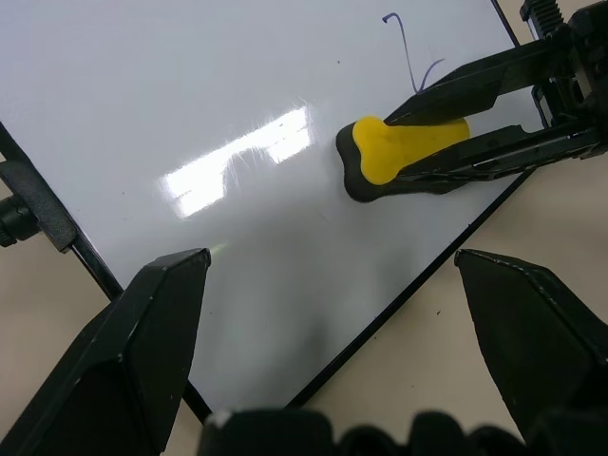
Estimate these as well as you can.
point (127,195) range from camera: 12.7 centimeters
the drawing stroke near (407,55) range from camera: 19.9 centimeters
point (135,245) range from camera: 12.5 centimeters
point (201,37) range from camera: 15.1 centimeters
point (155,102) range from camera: 13.8 centimeters
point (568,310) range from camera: 6.7 centimeters
